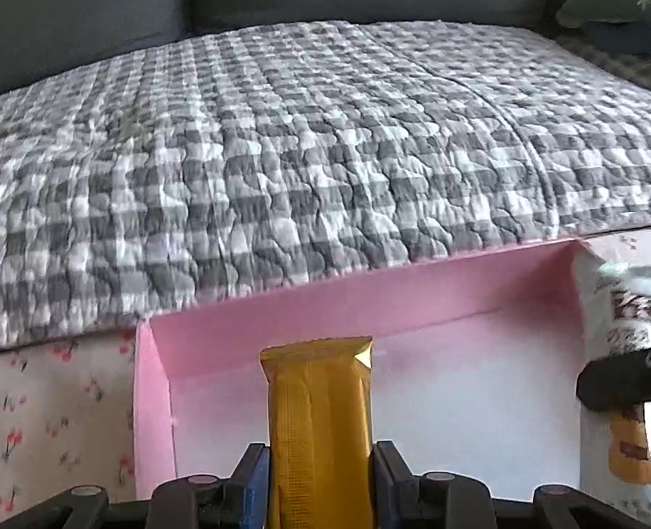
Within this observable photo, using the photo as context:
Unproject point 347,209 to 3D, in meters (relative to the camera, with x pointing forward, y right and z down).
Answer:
(0.312, 0.013, -0.033)

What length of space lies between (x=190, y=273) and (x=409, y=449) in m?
0.153

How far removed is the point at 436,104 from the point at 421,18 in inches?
15.92

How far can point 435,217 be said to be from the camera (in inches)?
12.39

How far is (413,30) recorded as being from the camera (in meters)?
0.674

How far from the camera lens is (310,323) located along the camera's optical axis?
0.272m

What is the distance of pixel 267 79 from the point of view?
0.465 metres

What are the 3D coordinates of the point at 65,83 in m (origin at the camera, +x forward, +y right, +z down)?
(0.589, -0.326, -0.239)

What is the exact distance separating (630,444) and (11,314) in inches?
12.49

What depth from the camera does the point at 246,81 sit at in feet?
1.542

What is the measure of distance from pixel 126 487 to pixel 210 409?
0.058m

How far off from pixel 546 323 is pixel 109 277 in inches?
9.97

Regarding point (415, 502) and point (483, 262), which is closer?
point (415, 502)

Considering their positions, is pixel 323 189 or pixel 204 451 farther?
pixel 323 189

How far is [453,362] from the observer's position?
0.895 ft

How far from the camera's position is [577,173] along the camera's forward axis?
346mm

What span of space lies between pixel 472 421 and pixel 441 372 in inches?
1.33

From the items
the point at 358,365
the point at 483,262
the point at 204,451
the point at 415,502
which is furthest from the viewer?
the point at 483,262

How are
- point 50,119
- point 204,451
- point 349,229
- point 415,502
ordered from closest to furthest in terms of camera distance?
point 415,502 < point 204,451 < point 349,229 < point 50,119

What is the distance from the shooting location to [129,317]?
280 millimetres

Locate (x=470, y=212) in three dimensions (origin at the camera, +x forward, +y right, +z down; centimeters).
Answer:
(31.8, 8.9, -3.3)

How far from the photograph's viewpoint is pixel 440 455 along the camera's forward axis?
0.747 ft

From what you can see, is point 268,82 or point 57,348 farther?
point 268,82
